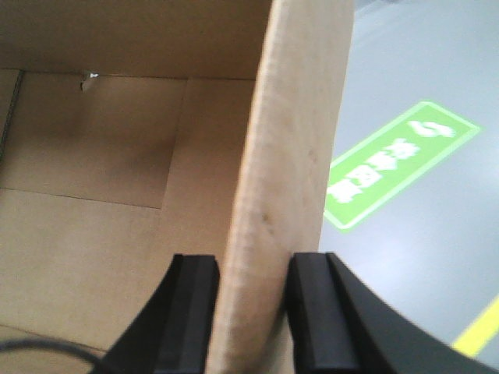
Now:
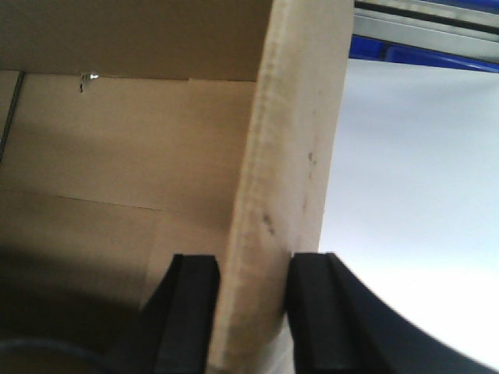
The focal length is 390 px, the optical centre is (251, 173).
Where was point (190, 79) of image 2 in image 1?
[190, 77]
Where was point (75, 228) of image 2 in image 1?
[79, 227]
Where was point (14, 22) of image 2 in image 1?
[20, 23]
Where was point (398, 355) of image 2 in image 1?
on the gripper
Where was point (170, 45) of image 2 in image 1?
[174, 46]
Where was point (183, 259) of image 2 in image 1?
on the gripper
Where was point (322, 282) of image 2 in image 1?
on the gripper
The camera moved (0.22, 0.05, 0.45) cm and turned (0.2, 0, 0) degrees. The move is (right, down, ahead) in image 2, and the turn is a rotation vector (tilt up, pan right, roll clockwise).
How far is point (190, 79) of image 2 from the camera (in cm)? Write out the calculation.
Match in image 1: (190, 77)
Lens distortion: small
Without the rotation = (190, 77) rotated by (-0.2, 0, 0) degrees = (190, 78)
Shift in y = 78 - 79 = -1 px, too small to triangulate
Depth ≈ 37.2 cm
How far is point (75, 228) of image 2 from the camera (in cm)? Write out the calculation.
Match in image 1: (79, 227)
Lens distortion: small
Without the rotation = (79, 227) rotated by (-0.2, 0, 0) degrees = (79, 228)
Shift in x = 79 - 75 = 4 px, too small to triangulate
Depth ≈ 36.5 cm
